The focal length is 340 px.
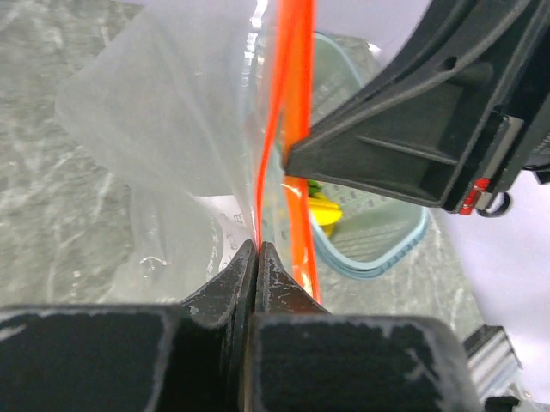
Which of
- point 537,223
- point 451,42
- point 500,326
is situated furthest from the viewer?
point 500,326

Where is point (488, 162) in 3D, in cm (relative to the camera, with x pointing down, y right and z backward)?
(-2.1, 9.7, -15.1)

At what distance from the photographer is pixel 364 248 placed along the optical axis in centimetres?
42.2

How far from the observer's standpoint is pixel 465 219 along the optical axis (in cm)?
75.1

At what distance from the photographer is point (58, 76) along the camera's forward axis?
418 mm

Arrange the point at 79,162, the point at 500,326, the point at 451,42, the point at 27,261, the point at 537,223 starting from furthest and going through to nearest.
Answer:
the point at 500,326, the point at 537,223, the point at 79,162, the point at 27,261, the point at 451,42

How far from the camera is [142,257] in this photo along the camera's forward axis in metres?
0.402

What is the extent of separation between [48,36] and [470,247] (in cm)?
86.1

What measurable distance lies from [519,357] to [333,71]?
726mm

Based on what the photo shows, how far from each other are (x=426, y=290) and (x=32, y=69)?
0.716 metres

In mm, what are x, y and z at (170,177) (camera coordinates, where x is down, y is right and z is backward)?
(-40, -133, -433)

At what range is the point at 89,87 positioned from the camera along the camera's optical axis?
1.406ft

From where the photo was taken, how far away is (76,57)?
43.7cm

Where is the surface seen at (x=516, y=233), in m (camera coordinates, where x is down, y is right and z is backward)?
(0.052, 0.492, -0.675)

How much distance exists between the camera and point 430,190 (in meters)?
0.162

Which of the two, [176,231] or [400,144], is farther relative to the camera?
[176,231]

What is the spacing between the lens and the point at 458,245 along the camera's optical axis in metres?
0.776

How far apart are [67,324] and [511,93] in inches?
7.02

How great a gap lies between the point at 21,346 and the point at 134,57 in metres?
0.511

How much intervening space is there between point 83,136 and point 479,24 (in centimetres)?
42.1

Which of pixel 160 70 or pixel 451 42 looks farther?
pixel 160 70

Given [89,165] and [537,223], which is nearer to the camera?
[89,165]

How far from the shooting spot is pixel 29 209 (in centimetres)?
35.9
